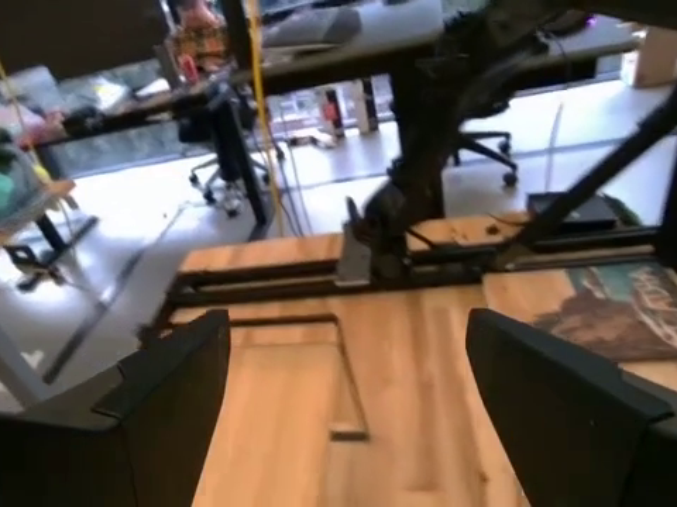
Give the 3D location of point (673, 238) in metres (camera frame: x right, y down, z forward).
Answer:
(0.427, -0.019, 0.618)

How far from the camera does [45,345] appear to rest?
6.835 feet

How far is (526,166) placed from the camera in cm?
262.4

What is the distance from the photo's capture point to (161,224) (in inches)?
115.95

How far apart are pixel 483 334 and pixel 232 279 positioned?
2.394 feet

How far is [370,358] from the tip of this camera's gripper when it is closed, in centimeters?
50.8

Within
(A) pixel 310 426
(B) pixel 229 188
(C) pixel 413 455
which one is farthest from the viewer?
(B) pixel 229 188

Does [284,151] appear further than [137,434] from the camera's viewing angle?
Yes

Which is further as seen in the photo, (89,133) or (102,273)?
(102,273)

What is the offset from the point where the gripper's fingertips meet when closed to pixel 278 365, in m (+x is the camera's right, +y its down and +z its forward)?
(-0.055, 0.081, 0.297)

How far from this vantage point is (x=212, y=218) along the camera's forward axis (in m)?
2.85

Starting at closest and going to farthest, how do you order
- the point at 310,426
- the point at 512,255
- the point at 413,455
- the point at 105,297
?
1. the point at 310,426
2. the point at 413,455
3. the point at 512,255
4. the point at 105,297

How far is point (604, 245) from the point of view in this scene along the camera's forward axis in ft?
2.26

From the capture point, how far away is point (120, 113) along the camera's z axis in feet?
6.47

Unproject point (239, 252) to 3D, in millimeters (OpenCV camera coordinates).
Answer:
(-196, -1, 880)

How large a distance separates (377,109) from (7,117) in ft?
7.84

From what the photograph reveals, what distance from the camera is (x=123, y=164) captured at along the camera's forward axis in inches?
151.08

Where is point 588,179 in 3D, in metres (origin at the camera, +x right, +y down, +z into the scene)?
(0.313, -0.093, 0.599)

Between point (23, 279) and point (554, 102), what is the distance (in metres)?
3.76

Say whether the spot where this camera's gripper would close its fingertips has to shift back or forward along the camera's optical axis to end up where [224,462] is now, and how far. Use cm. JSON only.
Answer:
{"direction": "forward", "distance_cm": 22.4}

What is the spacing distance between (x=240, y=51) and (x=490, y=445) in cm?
90.8

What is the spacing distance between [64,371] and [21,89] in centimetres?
157.7

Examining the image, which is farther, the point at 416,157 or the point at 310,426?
the point at 416,157

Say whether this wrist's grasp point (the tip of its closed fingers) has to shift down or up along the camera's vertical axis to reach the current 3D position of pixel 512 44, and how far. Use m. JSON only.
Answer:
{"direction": "up", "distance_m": 0.197}

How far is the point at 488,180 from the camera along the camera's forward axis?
253.2cm

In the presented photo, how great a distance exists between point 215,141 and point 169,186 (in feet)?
3.79

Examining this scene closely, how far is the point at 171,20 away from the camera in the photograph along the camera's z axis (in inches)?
117.75
